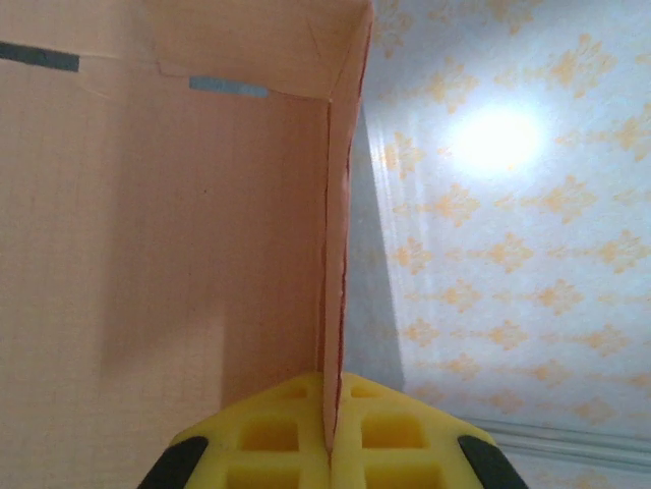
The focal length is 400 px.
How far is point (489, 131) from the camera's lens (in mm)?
439

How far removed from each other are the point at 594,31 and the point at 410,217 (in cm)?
26.6

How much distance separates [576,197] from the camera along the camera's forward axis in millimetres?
449

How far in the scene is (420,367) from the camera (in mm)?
658

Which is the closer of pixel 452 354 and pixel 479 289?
pixel 479 289

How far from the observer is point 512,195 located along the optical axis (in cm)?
46.9

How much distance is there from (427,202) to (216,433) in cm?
46.8

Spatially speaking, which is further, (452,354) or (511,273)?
(452,354)

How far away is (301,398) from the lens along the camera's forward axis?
7.8cm

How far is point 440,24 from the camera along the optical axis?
15.73 inches

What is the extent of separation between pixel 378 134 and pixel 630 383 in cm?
49.7

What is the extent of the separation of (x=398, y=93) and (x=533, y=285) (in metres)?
0.30

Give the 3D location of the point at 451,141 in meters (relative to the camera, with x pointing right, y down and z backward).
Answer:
(0.140, -0.115, -0.456)

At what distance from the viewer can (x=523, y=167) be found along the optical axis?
0.45 meters

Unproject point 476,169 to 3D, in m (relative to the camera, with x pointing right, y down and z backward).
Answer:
(0.172, -0.084, -0.465)

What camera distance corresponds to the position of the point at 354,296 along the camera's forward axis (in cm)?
40.6

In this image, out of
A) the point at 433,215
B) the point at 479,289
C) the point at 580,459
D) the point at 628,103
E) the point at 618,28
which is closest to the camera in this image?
the point at 618,28
